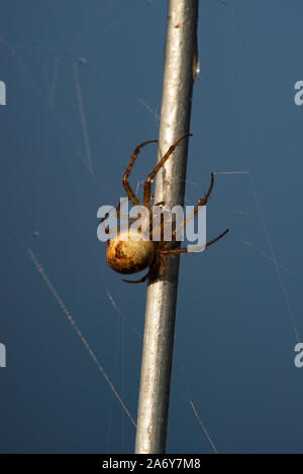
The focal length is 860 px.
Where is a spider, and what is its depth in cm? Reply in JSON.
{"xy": [132, 240], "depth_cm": 11.7}
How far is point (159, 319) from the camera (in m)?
0.110
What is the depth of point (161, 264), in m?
0.112
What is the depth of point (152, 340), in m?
0.111
